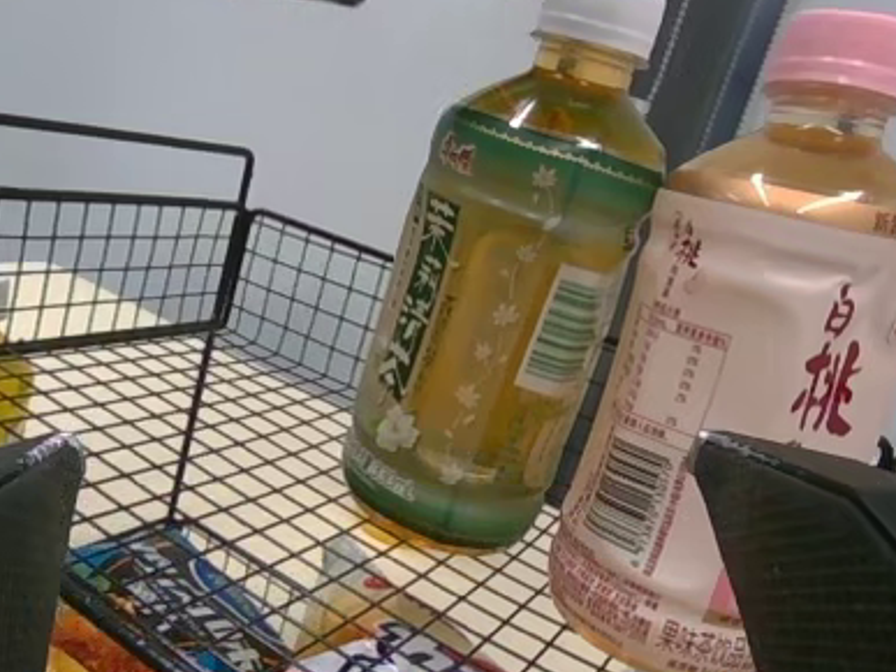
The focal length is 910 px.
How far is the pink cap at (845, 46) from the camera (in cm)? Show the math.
True size ≈ 1.4 cm
Endpoints: (840, 83), (851, 12)
Size in pixels = √((851 - 840)² + (83 - 12)²) = 72 px
Distance = focal length × true size / size in pixels = 910 × 1.4 / 72 = 17.7 cm
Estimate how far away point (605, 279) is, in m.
0.22
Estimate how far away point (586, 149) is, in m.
0.21
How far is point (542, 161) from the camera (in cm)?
20.6
